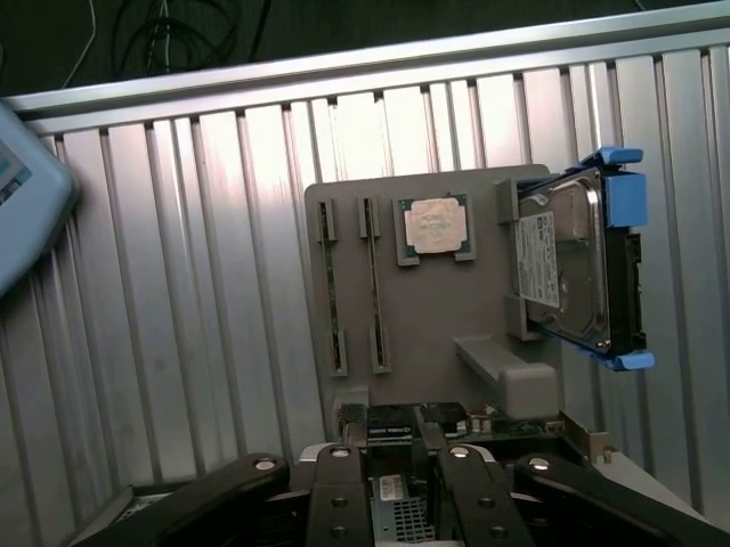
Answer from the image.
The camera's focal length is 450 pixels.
measured depth of the grey holder near (439,331): 382 mm
camera-to-hard drive distance: 272 mm
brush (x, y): not found
range the spot at (659,396) to the spot at (366,73): 382 mm
